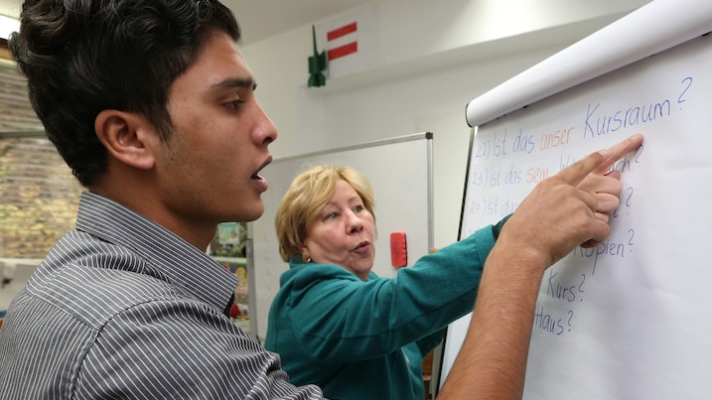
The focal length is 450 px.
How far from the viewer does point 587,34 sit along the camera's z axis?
2398 mm

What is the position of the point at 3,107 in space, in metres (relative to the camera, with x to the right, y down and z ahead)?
(-2.21, -0.58, 2.78)

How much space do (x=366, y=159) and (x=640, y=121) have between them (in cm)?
200

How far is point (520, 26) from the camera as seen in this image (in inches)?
95.0

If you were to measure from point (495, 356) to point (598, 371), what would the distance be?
235 millimetres

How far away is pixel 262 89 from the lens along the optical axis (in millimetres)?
3633

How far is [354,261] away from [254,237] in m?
2.12

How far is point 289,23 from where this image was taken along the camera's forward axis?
10.8ft

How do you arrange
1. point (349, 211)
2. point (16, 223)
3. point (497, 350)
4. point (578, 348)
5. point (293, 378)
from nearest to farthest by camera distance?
1. point (497, 350)
2. point (578, 348)
3. point (293, 378)
4. point (349, 211)
5. point (16, 223)

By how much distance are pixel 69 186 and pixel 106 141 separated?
2873 mm

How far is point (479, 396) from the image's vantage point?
501 millimetres

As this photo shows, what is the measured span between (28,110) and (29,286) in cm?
299

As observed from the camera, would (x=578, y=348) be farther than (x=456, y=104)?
No

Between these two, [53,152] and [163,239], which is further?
[53,152]

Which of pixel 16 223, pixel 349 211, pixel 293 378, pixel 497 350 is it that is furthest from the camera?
pixel 16 223

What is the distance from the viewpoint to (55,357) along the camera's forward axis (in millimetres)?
448

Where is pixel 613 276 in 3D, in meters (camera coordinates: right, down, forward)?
(0.37, 0.11, 0.65)

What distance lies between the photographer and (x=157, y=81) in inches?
24.4

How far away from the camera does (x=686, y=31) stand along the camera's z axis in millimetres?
544

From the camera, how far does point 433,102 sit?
3.09 m

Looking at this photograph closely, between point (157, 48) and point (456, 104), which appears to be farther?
point (456, 104)

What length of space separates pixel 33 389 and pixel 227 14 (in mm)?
577

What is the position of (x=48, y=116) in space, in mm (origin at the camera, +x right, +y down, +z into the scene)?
(-473, -128, 681)
